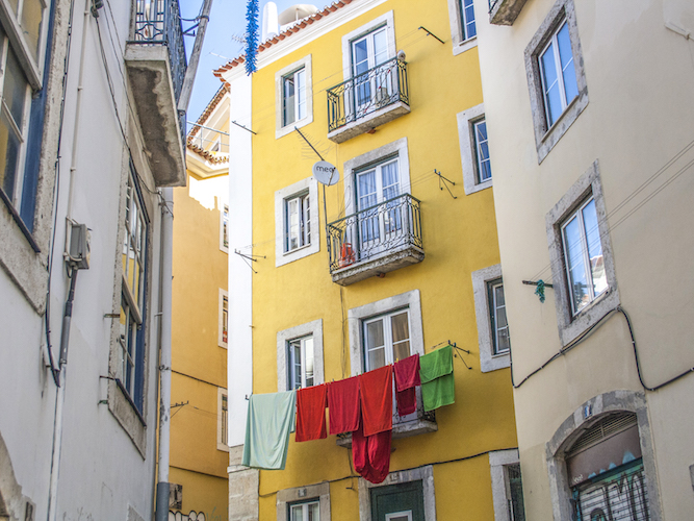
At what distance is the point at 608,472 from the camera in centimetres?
889

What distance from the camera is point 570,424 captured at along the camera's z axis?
9387mm

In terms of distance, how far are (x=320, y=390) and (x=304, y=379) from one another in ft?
6.25

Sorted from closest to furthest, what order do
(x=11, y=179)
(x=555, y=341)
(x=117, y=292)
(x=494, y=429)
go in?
(x=11, y=179)
(x=117, y=292)
(x=555, y=341)
(x=494, y=429)

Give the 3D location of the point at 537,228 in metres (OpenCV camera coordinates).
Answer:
(2.55, -0.42, 10.77)

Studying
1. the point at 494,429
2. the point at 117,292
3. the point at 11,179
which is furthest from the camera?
the point at 494,429

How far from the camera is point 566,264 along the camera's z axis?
33.3ft

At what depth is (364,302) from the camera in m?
16.1

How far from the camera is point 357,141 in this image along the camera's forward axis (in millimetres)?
17492

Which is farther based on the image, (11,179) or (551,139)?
(551,139)

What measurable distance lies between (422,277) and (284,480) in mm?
4909

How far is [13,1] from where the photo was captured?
16.8 feet

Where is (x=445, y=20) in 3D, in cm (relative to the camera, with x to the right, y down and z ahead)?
(208, -506, 1695)

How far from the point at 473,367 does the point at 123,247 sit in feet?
24.5

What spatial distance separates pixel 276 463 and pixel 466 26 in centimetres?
954

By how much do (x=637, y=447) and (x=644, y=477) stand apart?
0.33 m

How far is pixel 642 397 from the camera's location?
26.1ft

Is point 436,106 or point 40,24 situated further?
point 436,106

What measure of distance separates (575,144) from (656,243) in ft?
7.30

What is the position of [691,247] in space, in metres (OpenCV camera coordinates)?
(3.08, -0.12, 7.23)

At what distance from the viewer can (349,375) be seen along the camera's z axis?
1574 cm

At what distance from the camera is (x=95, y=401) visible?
7061mm

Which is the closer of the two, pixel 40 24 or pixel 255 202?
pixel 40 24
